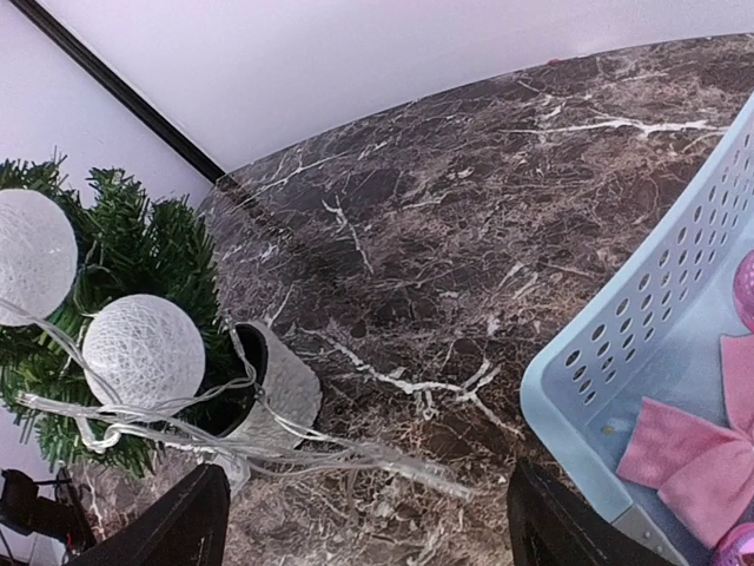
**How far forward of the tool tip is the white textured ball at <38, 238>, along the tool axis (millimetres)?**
roughly 40 mm

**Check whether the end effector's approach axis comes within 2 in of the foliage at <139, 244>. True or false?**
false

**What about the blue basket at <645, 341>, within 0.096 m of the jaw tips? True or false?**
false

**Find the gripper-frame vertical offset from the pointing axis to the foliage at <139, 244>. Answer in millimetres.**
28 mm up

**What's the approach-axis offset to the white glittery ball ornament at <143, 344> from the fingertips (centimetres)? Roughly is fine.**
roughly 5 cm

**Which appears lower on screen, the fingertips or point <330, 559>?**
point <330, 559>

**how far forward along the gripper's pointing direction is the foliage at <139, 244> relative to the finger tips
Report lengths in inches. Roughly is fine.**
roughly 4 in

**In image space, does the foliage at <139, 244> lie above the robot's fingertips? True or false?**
true

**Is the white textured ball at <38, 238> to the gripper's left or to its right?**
left

